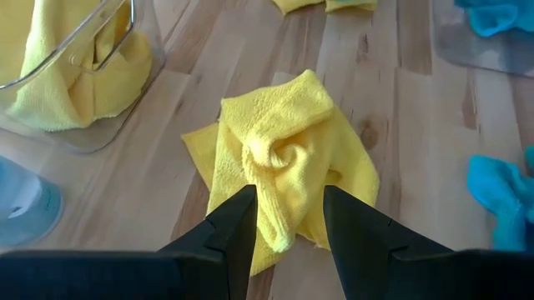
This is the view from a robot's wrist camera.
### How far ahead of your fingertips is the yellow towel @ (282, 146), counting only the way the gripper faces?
9.4 centimeters.

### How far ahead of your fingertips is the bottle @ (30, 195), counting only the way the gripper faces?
7.4 centimeters.

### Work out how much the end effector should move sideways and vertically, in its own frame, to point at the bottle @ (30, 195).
Left 18.3 centimeters / down 4.0 centimeters.

